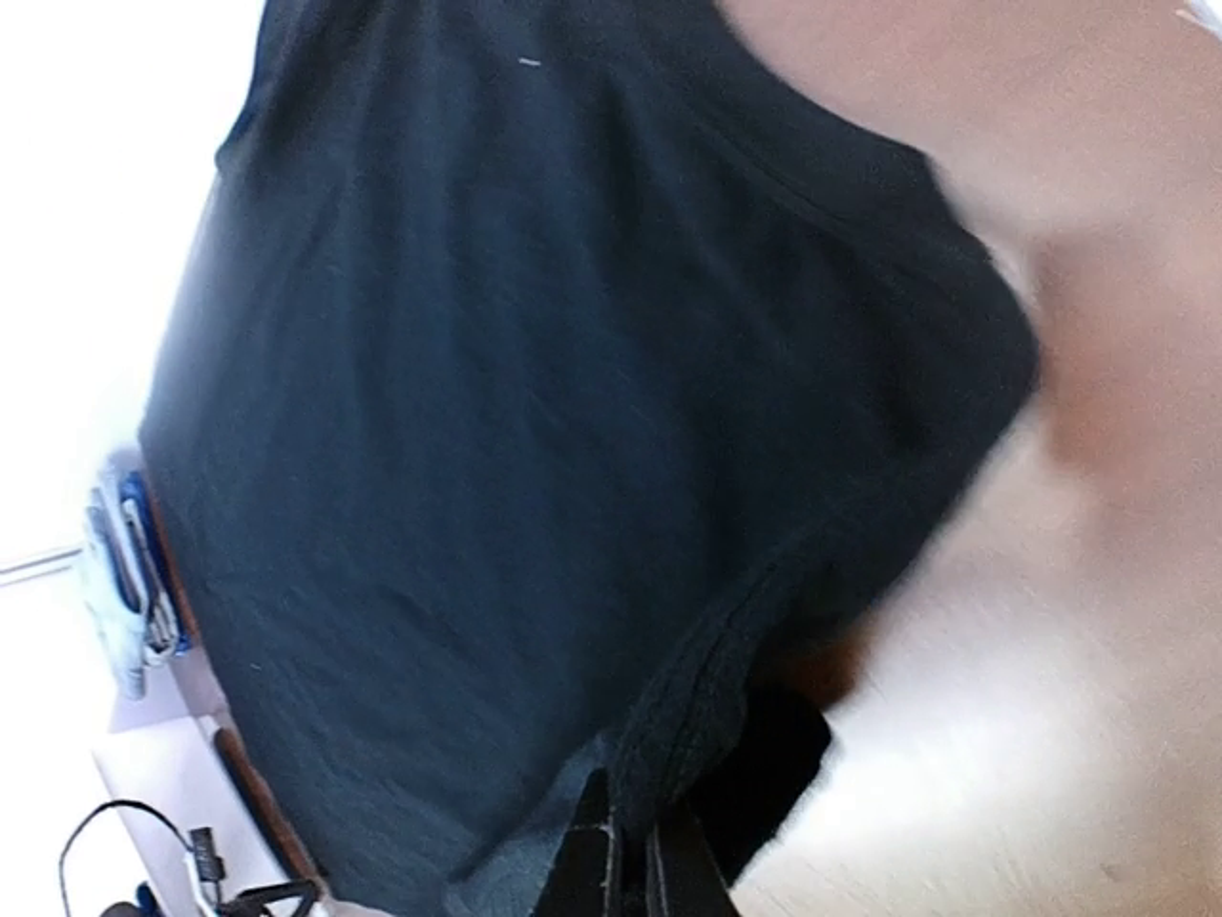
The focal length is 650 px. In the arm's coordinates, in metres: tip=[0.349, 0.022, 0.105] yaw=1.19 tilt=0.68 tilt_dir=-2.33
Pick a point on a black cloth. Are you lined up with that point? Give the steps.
Black cloth: at (516, 383)
Where the gripper would land if lowered vertically: (837, 606)
Offset right in the picture ≈ -0.111 m
Offset up in the picture ≈ 0.057 m
Picture right, in the arm's axes = (cos(yaw), sin(yaw)) = (cos(1.19), sin(1.19)) = (0.372, 0.928)
Picture up, in the arm's axes = (-sin(yaw), cos(yaw)) = (-0.928, 0.372)
Move = offset right × picture right + offset up × picture up = -0.111 × (0.372, 0.928) + 0.057 × (-0.928, 0.372) = (-0.094, -0.082) m
Goal = tip + move = (0.349, 0.022) + (-0.094, -0.082) = (0.255, -0.060) m
Distance to move = √((-0.094)² + (-0.082)²) = 0.125 m
Lined up (within 0.02 m)? 0.125 ≥ 0.02, so no
